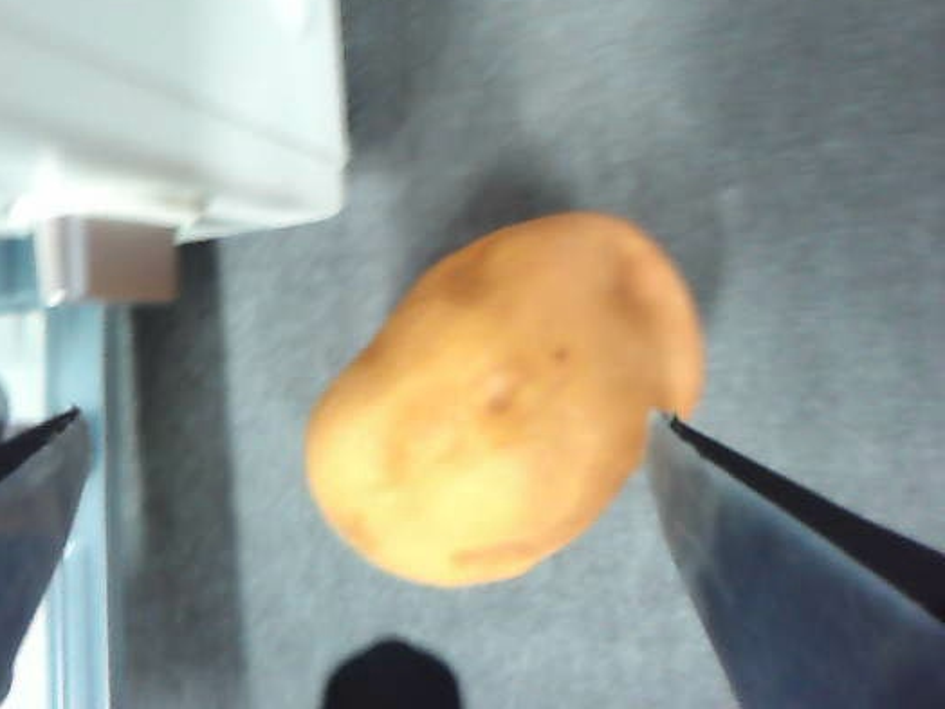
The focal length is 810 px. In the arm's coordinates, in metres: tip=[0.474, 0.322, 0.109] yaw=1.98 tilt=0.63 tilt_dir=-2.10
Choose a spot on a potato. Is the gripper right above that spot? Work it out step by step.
Potato: at (504, 394)
Spot straight below the gripper: (438, 421)
Gap right in the image ≈ 0.014 m
Gap up in the image ≈ 0.006 m
Image right, in the arm's axes = (cos(yaw), sin(yaw)) = (cos(1.98), sin(1.98)) = (-0.398, 0.917)
Image up, in the arm's axes = (-sin(yaw), cos(yaw)) = (-0.917, -0.398)
Move = gap right · image right + gap up · image up = 0.014 · (-0.398, 0.917) + 0.006 · (-0.917, -0.398) = (-0.011, 0.010) m
New position = tip + move = (0.474, 0.322) + (-0.011, 0.010) = (0.463, 0.332) m
Distance to move = √((-0.011)² + 0.010²) = 0.015 m
Lined up (within 0.02 m)? 0.015 < 0.02, so yes
